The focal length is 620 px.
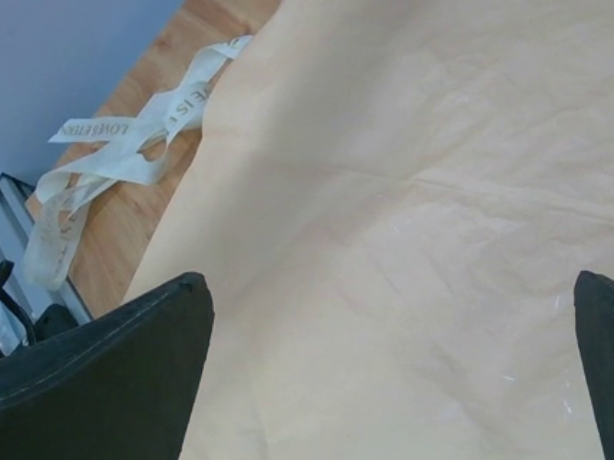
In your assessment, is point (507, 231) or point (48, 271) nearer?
point (507, 231)

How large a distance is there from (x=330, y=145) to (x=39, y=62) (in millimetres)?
350

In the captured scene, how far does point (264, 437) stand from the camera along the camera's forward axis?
0.38 m

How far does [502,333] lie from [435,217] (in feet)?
0.27

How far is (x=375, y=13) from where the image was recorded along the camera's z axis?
0.44m

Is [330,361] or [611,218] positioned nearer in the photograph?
[611,218]

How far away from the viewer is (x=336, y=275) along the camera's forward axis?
15.25 inches

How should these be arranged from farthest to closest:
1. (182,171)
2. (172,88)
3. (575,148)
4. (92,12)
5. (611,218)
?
(92,12) > (172,88) > (182,171) > (575,148) > (611,218)

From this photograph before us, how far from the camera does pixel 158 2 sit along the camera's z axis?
639mm

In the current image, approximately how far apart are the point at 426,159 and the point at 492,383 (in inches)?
5.63

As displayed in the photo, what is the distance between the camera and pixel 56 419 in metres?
0.09

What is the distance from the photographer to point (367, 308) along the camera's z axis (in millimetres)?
365

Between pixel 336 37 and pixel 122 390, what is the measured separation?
0.39 metres

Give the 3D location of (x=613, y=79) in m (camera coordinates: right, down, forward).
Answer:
(0.172, -0.085, 0.323)

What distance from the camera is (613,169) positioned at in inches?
12.06

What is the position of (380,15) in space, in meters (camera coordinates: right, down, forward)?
(0.055, -0.156, 0.439)

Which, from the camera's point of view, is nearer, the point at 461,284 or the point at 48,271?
the point at 461,284

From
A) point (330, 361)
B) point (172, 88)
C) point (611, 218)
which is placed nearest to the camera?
point (611, 218)

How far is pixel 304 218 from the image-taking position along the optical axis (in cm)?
41.8

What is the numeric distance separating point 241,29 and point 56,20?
0.628 ft

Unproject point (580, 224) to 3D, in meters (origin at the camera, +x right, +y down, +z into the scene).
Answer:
(0.144, -0.003, 0.307)

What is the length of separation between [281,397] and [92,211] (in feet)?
0.91

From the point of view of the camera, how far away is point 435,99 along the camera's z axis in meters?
0.39
